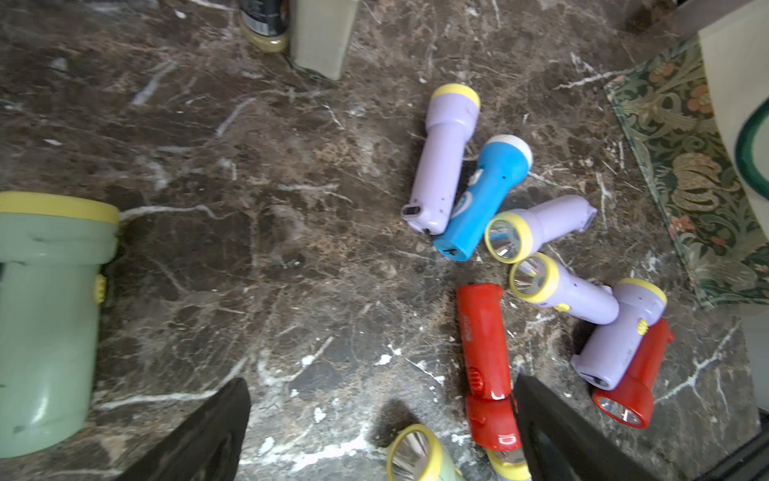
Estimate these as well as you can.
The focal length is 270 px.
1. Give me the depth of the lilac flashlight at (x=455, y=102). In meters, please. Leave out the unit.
0.228
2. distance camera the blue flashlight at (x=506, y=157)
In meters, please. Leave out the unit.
0.241
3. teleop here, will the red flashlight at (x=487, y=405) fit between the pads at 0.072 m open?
Yes
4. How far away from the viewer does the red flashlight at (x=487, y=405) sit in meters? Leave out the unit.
0.217
